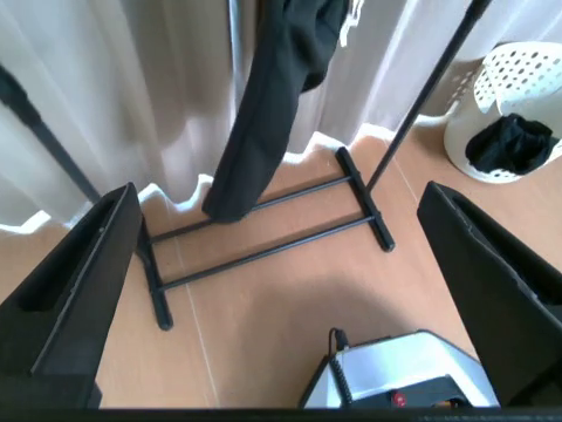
Query: If you measured straight from point (500, 202) to point (139, 178) with a ruler, what would you get?
[1] 2.409 meters
[2] 1.256 meters
Result: 2
Query: If you measured straight from point (501, 155) to point (333, 287) with a ruler, what would you get?
[1] 0.400 meters
[2] 0.638 meters
Result: 2
Query: If you measured straight from point (326, 324) to point (48, 168) with a ruler, what would you get?
[1] 0.555 meters
[2] 0.330 meters
[3] 0.932 meters
Result: 3
